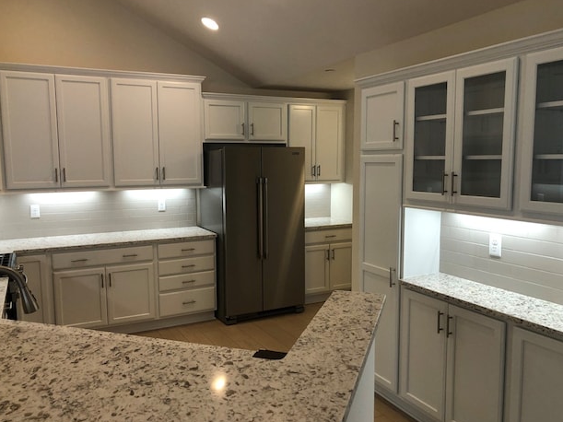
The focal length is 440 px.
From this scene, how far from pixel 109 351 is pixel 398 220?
2115mm

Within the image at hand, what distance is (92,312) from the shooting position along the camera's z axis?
12.9 ft

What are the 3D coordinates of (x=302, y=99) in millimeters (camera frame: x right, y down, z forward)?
(243, -1286, 5051)

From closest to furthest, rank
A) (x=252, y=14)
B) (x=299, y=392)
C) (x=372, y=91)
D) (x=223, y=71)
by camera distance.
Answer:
(x=299, y=392) → (x=372, y=91) → (x=252, y=14) → (x=223, y=71)

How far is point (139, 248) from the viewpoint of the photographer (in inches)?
161

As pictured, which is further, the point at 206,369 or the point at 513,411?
the point at 513,411

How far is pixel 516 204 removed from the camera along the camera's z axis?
213 cm

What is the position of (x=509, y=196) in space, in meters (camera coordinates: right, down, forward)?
(1.11, -0.07, 2.16)

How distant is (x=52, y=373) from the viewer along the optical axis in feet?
3.15

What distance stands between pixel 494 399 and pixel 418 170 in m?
1.31

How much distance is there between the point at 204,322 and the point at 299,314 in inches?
39.6

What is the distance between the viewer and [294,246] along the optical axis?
182 inches

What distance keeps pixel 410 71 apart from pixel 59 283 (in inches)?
129

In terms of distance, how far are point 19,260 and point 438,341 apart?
10.6 feet

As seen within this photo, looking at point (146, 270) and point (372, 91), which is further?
point (146, 270)

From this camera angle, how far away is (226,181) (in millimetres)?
4184

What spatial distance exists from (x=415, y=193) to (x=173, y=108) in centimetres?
267

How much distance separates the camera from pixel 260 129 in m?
4.88

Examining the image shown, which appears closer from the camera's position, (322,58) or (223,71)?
(322,58)

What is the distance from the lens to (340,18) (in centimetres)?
315

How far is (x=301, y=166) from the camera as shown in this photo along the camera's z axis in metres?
4.57

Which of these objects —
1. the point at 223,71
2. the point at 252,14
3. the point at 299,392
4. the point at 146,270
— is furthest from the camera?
the point at 223,71

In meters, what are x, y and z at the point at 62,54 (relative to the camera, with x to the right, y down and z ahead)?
(-2.08, -1.48, 4.15)
